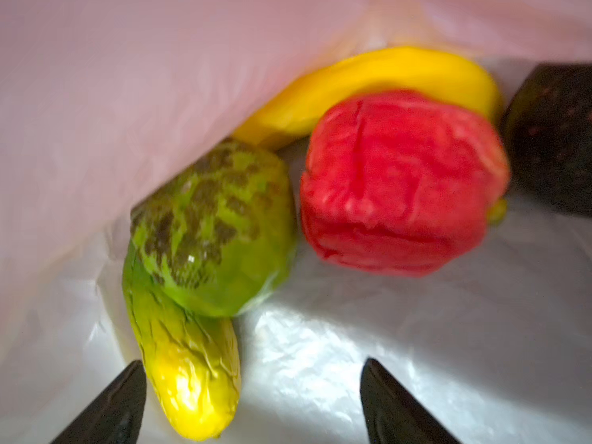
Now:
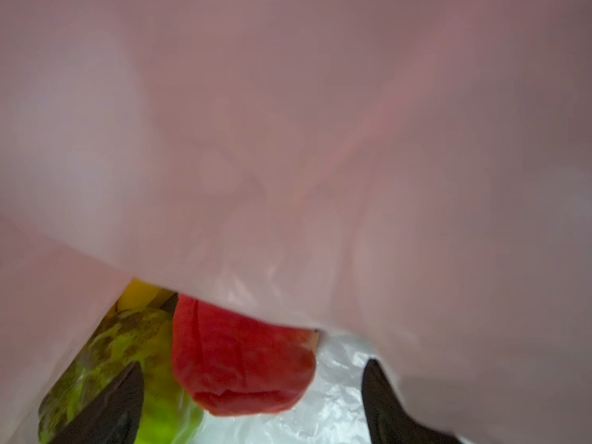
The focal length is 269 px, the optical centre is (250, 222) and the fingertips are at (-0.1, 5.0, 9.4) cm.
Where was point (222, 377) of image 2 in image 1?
[380, 208]
